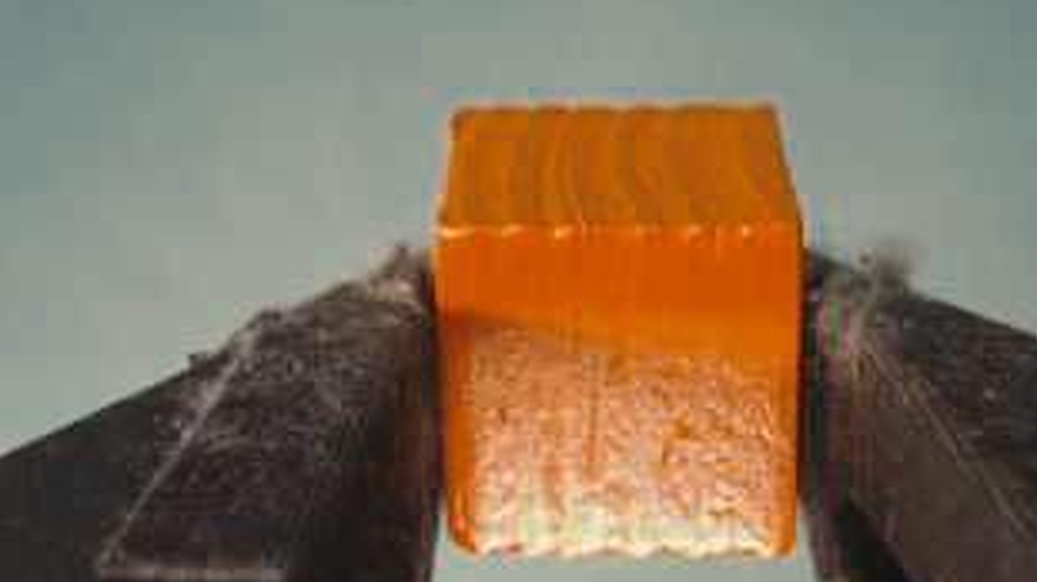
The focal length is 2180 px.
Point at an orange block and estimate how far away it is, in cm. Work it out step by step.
Pixel: (620, 242)
Edges: (618, 108), (618, 550)
Size in pixels = 550 - 108 = 442 px
True size ≈ 2.9 cm
Depth = focal length * true size / size in pixels = 2180 * 2.9 / 442 = 14.3 cm
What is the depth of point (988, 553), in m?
0.101
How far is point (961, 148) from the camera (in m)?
0.400
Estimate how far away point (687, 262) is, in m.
0.131
